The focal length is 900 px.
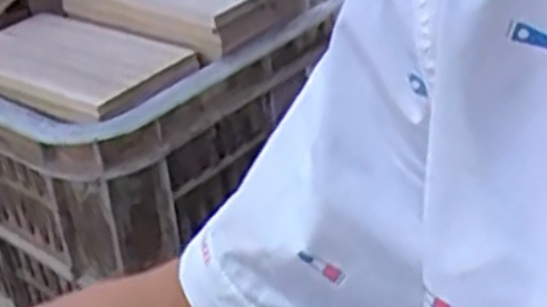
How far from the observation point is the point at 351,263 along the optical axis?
30.6 centimetres

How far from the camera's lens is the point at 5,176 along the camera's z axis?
1.980 feet

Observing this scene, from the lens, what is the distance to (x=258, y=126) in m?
0.623

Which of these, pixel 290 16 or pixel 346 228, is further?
pixel 290 16

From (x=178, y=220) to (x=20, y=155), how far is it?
10.6 cm

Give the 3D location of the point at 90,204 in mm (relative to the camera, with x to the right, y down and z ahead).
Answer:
(-109, 31, 535)

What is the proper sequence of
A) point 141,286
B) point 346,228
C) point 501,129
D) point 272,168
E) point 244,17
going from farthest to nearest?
point 244,17
point 141,286
point 272,168
point 346,228
point 501,129

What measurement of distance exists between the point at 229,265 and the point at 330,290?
4.3cm

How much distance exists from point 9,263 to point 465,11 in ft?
1.569

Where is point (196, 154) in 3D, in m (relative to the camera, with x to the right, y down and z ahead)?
(-0.049, 0.000, 0.572)

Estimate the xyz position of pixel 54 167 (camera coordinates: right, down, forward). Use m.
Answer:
(-0.129, 0.008, 0.527)

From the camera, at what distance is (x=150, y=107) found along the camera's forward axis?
1.718ft

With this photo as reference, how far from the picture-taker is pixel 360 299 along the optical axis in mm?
310

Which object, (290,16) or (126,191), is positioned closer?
(126,191)

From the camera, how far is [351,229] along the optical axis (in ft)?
0.988

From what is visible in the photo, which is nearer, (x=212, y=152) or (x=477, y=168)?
(x=477, y=168)

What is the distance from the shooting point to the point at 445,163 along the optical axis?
0.267 meters

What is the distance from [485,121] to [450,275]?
50 mm

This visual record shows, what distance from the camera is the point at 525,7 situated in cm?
25.1

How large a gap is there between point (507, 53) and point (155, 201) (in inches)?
13.11

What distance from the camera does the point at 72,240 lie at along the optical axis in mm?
561

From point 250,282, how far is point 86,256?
0.851 ft

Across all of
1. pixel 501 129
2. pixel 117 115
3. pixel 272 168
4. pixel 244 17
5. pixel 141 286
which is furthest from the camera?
pixel 244 17
